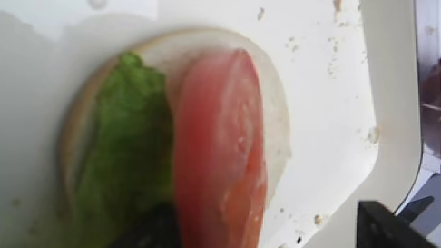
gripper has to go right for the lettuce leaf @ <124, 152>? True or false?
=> false
